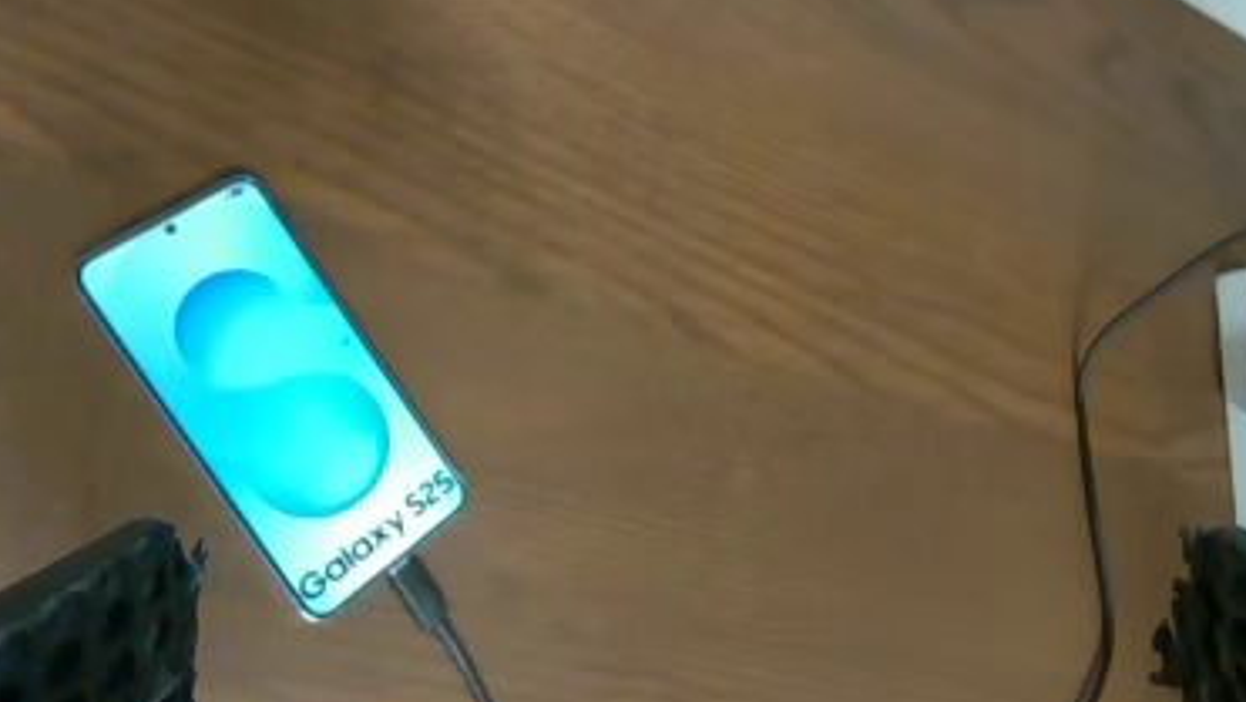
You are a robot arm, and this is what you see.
To pick up the phone, how wide is it across?
Answer: Around 0.067 m.
What's the physical length of the phone?
Answer: Around 0.146 m.
What's the distance to the phone from the camera position?
Answer: Around 0.377 m.
